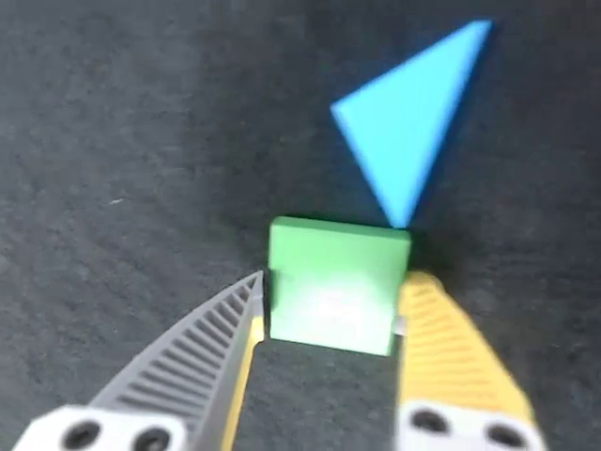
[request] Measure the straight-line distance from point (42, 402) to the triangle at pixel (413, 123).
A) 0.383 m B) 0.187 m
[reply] B
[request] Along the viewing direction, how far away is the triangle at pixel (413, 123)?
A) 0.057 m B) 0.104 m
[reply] B
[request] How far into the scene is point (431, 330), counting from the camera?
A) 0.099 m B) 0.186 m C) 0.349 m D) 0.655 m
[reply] A
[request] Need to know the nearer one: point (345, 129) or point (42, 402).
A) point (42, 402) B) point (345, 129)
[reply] B
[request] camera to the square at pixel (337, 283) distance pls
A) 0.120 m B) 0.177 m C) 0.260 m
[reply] A
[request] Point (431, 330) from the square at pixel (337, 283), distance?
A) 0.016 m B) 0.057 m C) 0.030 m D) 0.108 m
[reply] C
